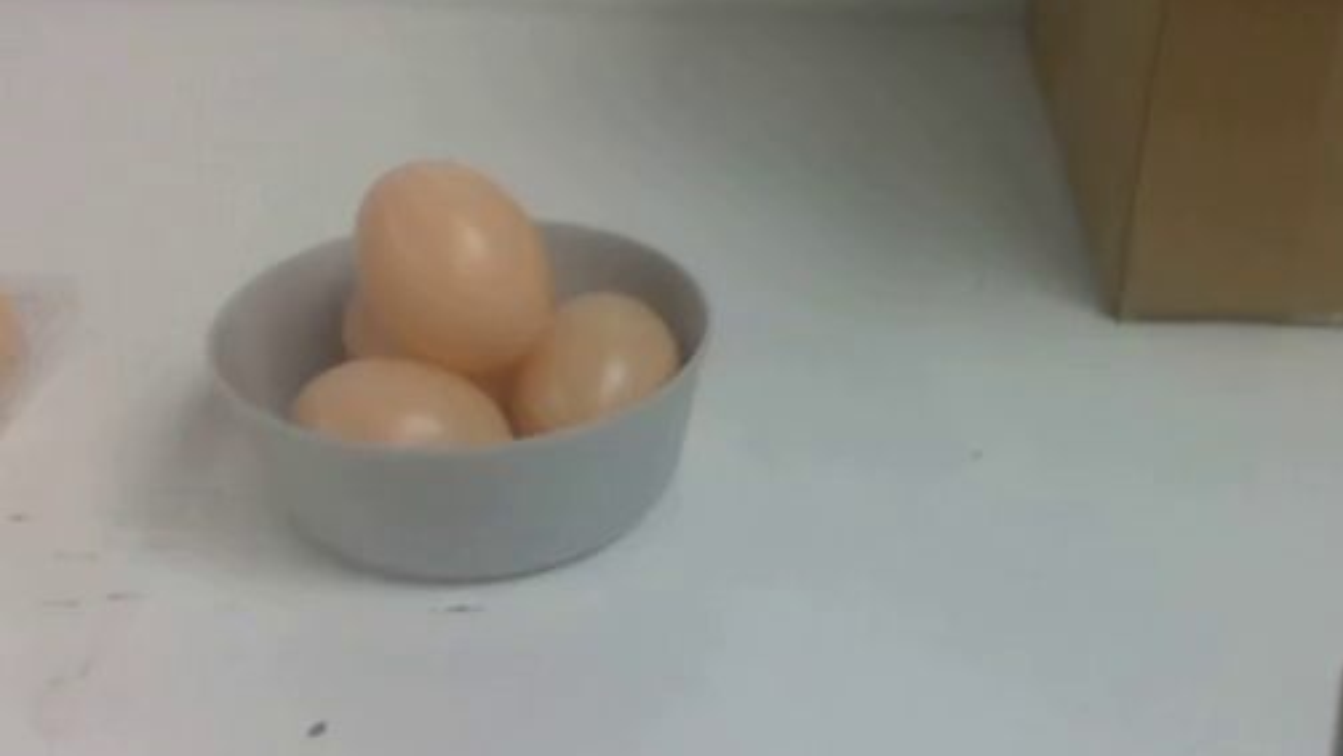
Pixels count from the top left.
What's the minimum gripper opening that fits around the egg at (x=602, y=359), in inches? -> About 1.6 inches.
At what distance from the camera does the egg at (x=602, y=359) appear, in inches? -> About 15.3 inches.
